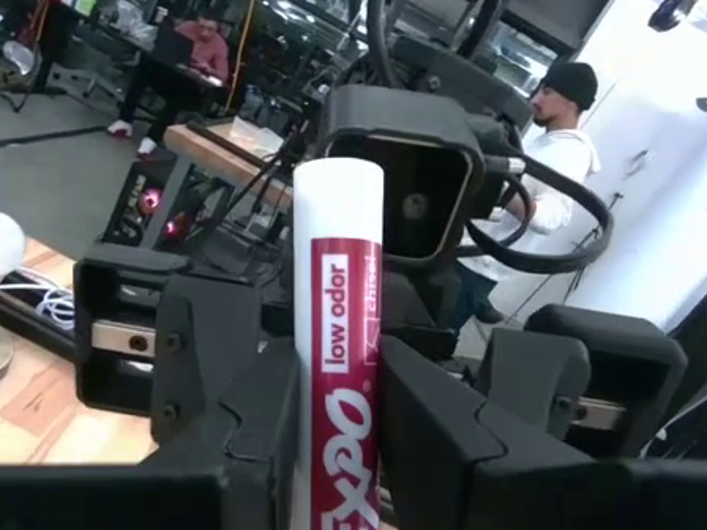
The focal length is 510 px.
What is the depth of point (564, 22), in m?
3.809
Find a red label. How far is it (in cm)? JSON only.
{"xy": [344, 256], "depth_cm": 9.3}
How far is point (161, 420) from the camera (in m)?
0.155
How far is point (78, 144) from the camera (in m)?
3.713
